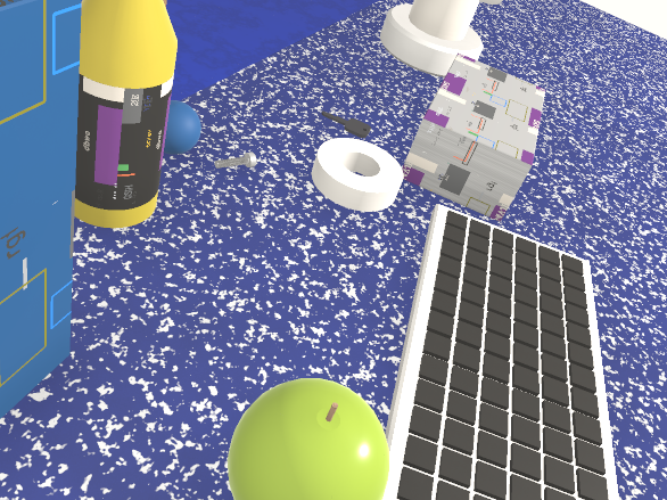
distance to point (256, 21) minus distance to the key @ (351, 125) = 2119mm.
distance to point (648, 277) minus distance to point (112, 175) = 152mm.
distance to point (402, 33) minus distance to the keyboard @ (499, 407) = 329mm.
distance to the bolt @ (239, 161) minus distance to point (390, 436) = 147mm.
